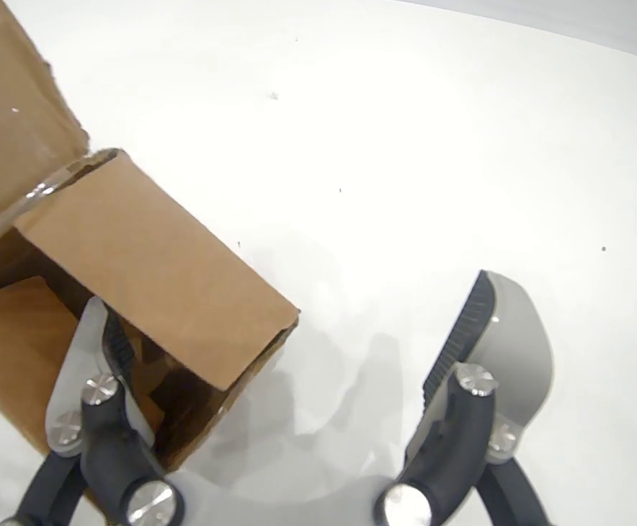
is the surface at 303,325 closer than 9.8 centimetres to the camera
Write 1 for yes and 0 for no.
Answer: 0
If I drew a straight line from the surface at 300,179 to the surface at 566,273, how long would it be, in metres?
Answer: Close to 0.17 metres.
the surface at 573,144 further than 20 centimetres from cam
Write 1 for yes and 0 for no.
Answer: 1
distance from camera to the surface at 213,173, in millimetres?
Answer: About 237 millimetres from the camera.
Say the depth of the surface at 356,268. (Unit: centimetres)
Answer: The camera is 21 centimetres from the surface at 356,268.
